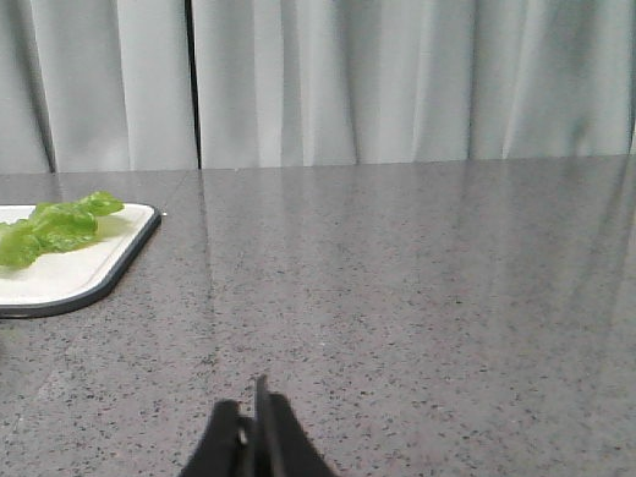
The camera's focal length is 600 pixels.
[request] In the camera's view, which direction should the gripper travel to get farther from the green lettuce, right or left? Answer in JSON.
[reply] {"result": "right"}
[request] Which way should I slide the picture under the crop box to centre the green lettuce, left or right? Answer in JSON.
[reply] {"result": "right"}
